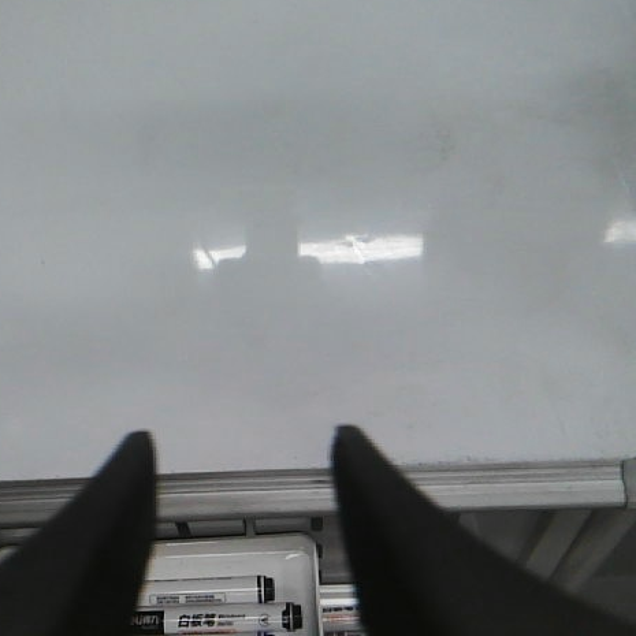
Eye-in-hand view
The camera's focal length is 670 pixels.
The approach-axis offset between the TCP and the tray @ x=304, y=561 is 22.2 centimetres.
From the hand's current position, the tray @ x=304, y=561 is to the right.
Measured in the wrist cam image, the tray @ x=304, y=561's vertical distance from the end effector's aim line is 22.1 centimetres down.
